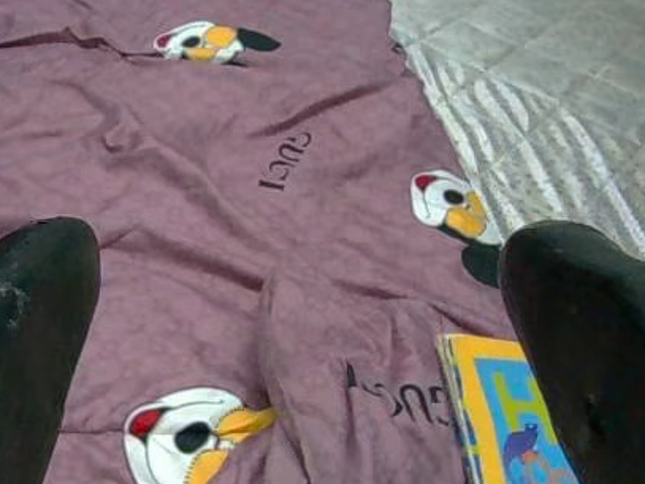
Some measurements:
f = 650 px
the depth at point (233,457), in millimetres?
approximately 336 mm

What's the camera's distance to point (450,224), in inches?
approximately 21.8 in

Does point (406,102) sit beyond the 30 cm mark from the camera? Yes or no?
yes

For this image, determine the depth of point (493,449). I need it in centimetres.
approximately 40.0 cm

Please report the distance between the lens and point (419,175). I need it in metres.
approximately 0.591 m

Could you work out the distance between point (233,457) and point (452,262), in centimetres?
approximately 25.3 cm

